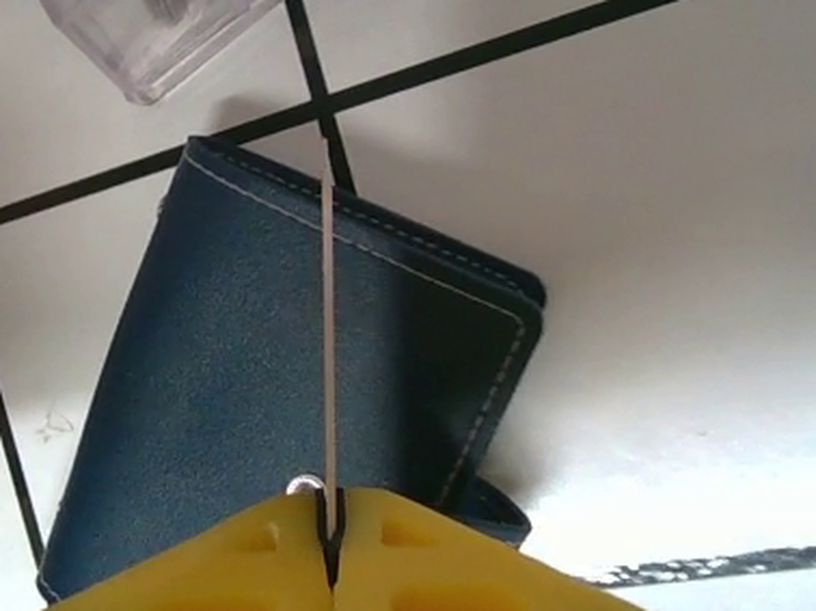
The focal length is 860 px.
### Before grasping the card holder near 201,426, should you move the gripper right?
No

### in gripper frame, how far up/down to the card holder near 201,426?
38 millimeters down

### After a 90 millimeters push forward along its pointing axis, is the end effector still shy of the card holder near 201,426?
No

